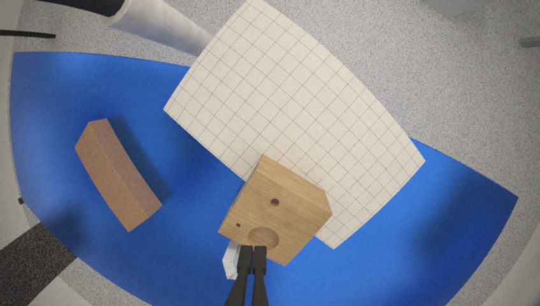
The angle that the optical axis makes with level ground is 74°.
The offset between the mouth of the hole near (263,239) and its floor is 0.7 centimeters.
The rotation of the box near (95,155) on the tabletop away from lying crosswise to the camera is 56°.
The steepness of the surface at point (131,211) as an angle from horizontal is 0°.
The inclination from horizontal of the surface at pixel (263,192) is 0°.
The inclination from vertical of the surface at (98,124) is 0°.
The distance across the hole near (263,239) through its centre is 3.9 centimeters.
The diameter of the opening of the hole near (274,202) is 1.0 centimeters.
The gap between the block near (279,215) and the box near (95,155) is 12.5 centimeters.
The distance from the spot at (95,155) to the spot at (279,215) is 30.7 centimeters.
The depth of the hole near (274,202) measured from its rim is 0.7 centimeters.
